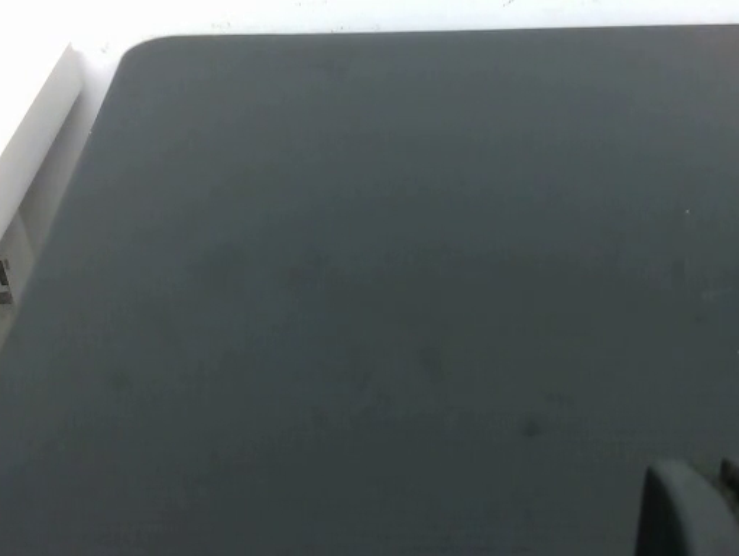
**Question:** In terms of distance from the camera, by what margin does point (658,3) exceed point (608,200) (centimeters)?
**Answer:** Approximately 16.2 cm.

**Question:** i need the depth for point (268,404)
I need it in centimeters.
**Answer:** Maybe 36.2 cm.

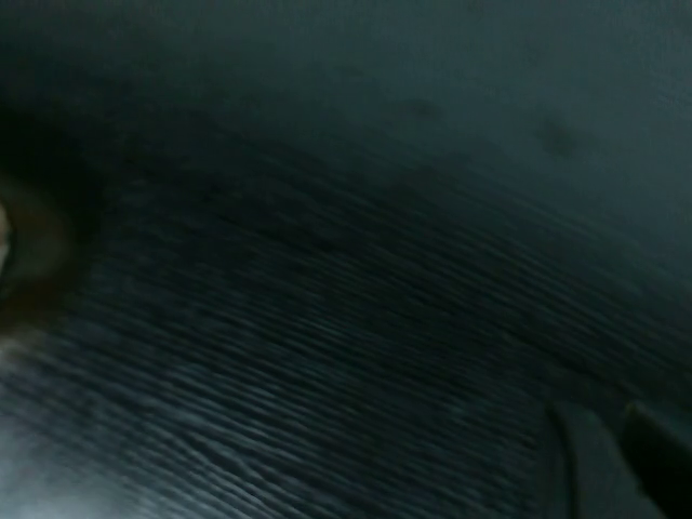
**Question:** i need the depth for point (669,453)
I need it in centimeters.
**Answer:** Maybe 10.2 cm.

